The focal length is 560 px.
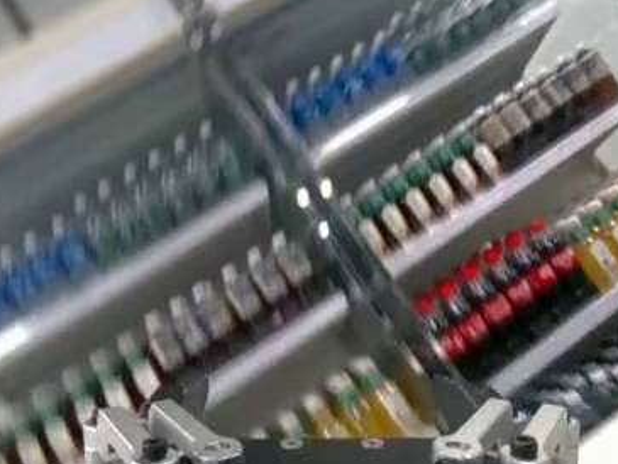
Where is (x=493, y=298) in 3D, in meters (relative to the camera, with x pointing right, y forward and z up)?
(0.445, 1.364, -0.162)

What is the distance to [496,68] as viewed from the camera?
66.60 inches

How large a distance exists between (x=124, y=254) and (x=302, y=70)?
75.2cm

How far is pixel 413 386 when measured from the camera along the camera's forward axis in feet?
4.001

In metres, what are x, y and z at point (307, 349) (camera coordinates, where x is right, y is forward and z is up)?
(-0.006, 1.562, -0.331)

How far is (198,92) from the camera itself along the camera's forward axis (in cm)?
149.2

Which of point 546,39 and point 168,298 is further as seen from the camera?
point 546,39

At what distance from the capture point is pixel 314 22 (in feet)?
5.258

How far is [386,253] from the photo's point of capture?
4.583ft

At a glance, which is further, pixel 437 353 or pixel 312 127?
pixel 312 127

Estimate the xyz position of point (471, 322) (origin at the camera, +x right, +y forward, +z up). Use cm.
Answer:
(38.5, 133.6, -21.6)

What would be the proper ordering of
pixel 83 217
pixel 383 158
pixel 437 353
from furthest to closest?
1. pixel 383 158
2. pixel 83 217
3. pixel 437 353

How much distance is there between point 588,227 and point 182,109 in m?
1.096

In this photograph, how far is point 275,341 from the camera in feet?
4.148

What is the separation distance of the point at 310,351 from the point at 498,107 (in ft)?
2.739

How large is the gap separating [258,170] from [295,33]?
45.9 centimetres

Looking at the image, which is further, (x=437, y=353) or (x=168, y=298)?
(x=168, y=298)

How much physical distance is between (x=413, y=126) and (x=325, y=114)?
287mm

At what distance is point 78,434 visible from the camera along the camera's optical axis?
1.214 metres

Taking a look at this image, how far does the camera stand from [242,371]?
1234mm

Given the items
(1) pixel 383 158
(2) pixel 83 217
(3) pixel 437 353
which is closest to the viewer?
(3) pixel 437 353

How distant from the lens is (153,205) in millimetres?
1402

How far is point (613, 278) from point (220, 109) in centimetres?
106.2
